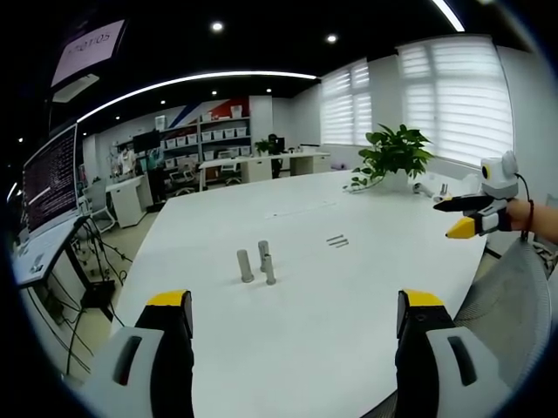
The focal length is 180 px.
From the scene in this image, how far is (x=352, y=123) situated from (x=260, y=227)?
3.456m

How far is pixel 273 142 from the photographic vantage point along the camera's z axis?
3.523m

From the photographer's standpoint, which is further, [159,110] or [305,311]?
[159,110]

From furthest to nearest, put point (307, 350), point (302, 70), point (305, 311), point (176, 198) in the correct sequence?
point (302, 70), point (176, 198), point (305, 311), point (307, 350)

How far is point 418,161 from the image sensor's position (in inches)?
29.39

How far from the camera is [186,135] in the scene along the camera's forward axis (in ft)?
14.031

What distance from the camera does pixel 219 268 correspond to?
0.370 m

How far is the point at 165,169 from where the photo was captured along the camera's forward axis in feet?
13.684

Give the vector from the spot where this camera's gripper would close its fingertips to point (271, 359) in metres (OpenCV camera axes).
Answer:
(-0.030, 0.134, 0.068)

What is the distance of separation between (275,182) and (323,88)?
3980mm

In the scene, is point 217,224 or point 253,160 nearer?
point 217,224

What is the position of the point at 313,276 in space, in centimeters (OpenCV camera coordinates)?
(4.2, 12.6, 34.3)

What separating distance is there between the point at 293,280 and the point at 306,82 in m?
5.381

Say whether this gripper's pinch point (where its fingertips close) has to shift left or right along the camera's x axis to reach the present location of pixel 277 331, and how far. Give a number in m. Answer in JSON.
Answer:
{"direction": "left", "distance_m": 0.024}

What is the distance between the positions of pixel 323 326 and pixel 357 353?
68 millimetres

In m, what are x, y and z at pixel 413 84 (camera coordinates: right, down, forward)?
(1.764, -1.844, 1.735)

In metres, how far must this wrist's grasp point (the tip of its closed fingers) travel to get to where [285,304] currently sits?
0.190

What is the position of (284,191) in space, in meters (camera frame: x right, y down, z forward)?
(-0.036, -0.108, 0.937)

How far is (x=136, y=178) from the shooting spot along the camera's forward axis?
2.614 m

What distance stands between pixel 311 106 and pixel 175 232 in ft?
16.203

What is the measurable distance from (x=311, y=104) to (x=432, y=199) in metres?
4.607

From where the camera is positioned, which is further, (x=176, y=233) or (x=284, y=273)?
(x=176, y=233)

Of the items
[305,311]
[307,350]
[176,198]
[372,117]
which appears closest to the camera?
[307,350]

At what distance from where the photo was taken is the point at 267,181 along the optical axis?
3.833 ft

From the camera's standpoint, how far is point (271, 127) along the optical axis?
5.202m

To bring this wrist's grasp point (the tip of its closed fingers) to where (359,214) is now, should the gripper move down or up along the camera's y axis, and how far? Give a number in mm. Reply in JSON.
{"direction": "up", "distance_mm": 50}

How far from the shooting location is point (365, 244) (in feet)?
1.431
